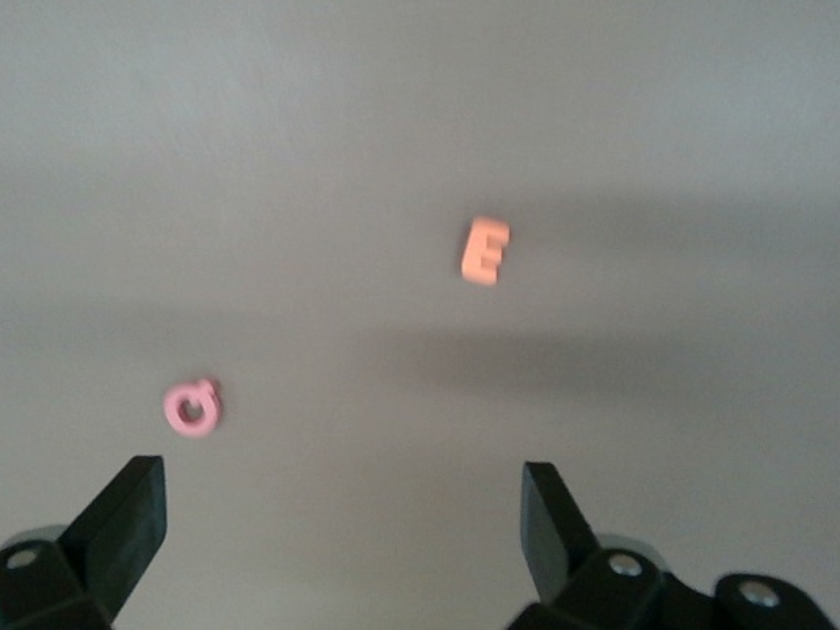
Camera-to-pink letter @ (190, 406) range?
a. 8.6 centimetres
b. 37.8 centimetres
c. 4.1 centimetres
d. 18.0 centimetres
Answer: b
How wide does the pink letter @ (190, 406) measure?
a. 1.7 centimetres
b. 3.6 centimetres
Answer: b
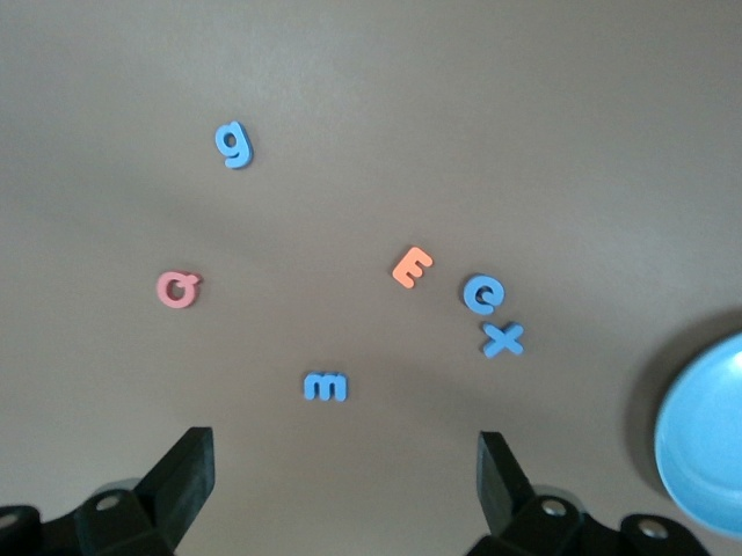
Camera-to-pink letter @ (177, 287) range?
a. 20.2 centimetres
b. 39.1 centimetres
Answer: b
